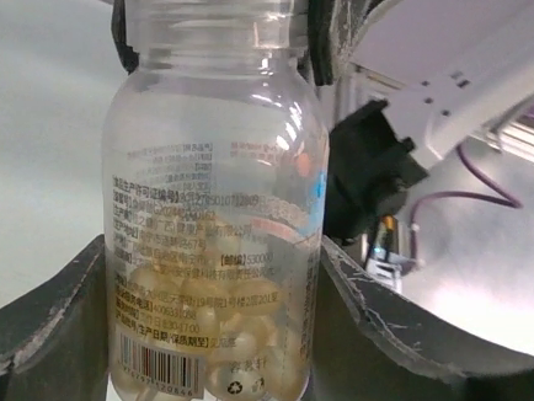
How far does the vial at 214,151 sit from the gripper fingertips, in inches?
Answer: Looks like 2.2 in.
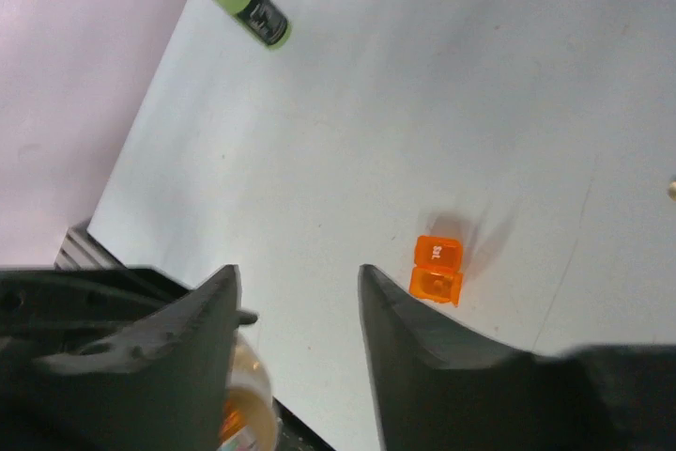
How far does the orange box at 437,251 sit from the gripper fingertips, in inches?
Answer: Looks like 9.9 in.
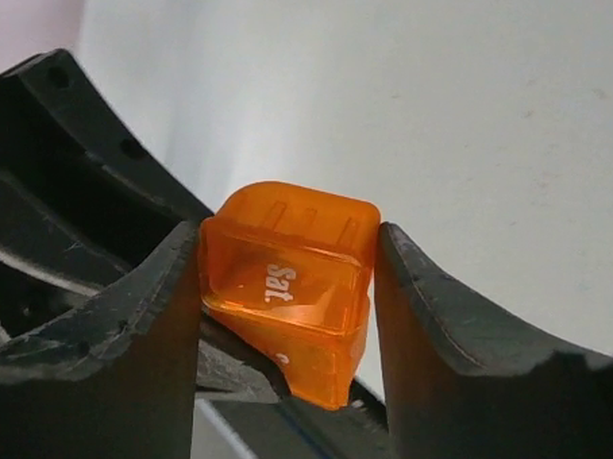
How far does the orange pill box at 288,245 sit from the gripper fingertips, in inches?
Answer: Looks like 0.7 in.
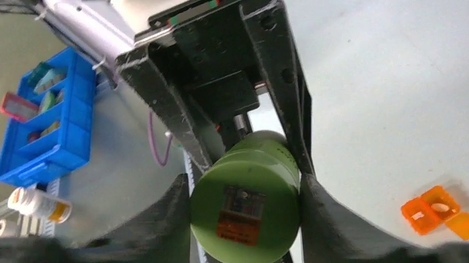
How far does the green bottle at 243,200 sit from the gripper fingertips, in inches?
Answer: Looks like 0.7 in.
